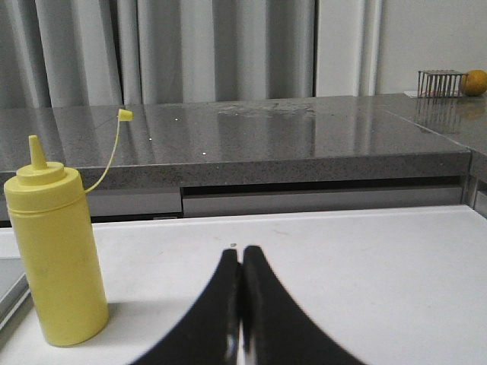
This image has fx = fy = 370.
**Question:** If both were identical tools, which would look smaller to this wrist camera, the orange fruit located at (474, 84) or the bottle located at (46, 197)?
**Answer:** the orange fruit

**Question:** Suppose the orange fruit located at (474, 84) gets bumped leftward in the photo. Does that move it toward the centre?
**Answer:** yes

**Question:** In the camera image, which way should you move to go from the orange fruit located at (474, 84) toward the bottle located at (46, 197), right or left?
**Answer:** left

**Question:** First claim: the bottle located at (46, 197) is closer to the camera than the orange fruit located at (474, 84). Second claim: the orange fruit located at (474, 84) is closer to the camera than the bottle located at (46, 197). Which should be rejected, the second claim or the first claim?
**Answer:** the second claim

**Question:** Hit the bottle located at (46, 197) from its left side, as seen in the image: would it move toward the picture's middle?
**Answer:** yes

